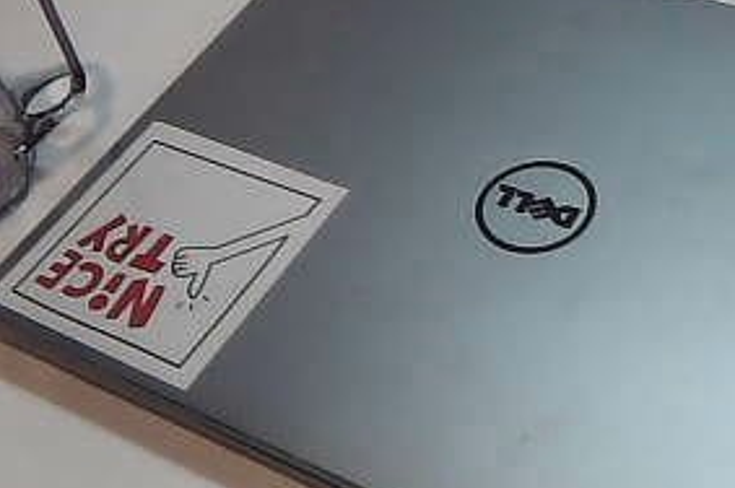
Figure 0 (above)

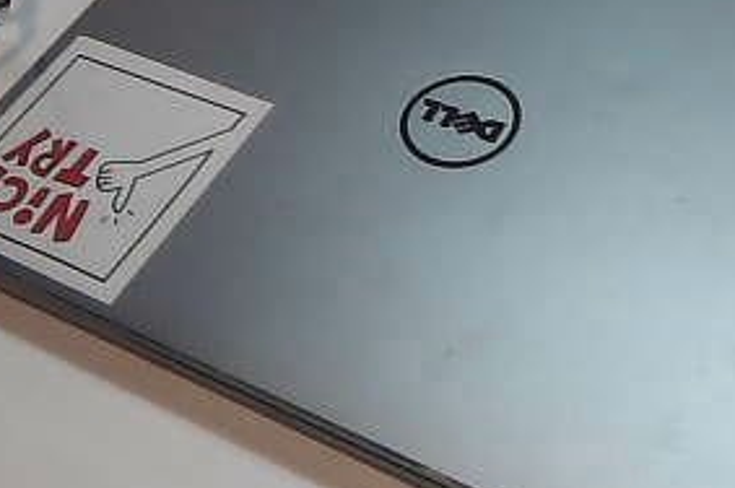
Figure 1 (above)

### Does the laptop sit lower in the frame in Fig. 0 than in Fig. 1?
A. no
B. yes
B

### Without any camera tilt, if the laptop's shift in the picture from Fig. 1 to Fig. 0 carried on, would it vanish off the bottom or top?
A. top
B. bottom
B

